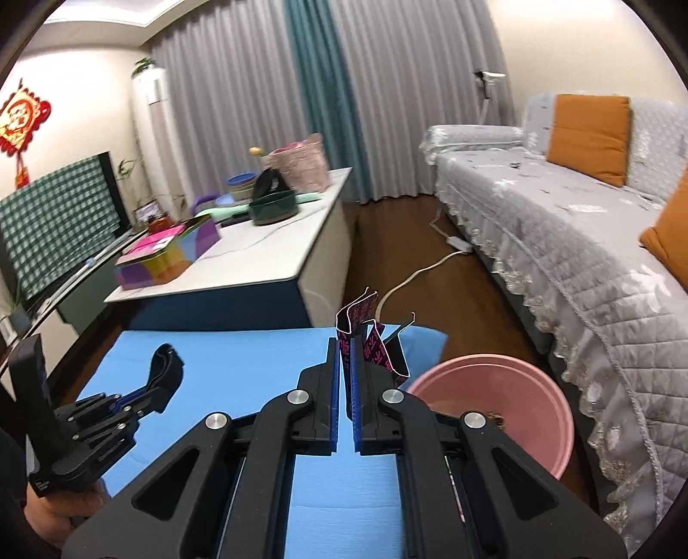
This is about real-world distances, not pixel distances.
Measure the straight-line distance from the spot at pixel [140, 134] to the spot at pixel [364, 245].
2.07 m.
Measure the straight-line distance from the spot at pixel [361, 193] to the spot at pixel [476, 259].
1.28 m.
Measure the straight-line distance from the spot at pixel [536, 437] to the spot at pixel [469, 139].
1.63 m.
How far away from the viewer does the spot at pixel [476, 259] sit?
1.09 m.
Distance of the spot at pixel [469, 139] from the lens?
1.34 m.
